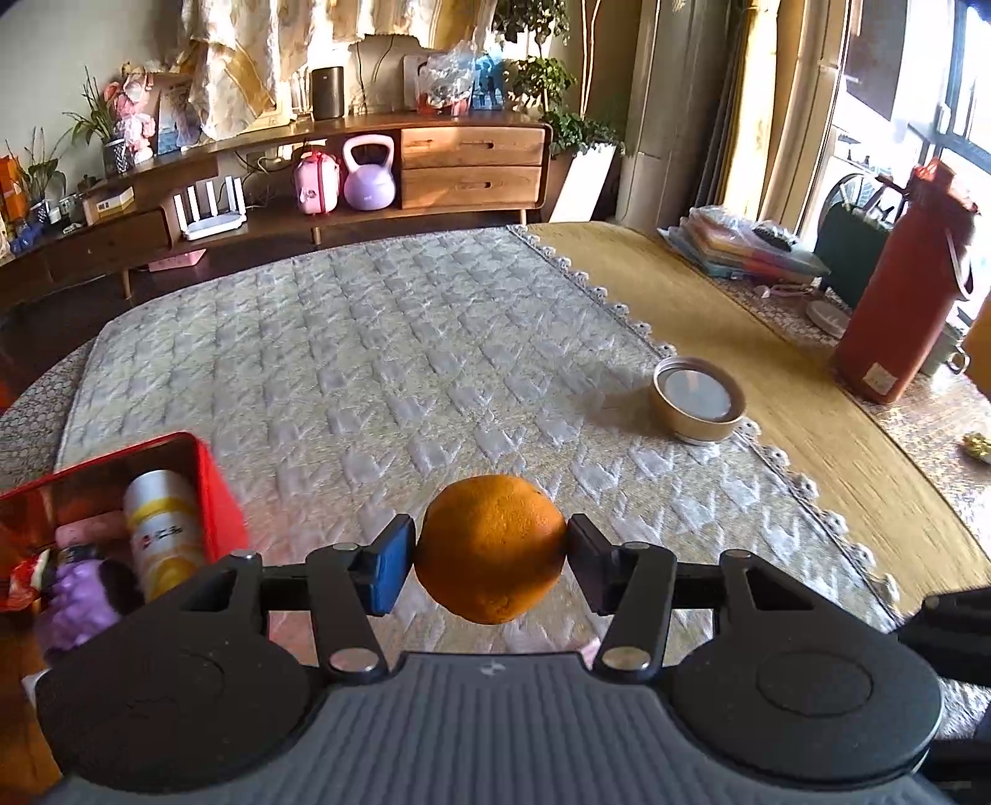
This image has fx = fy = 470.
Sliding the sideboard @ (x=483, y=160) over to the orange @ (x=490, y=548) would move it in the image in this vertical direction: down.
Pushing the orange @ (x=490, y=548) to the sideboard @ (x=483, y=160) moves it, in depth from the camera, farther
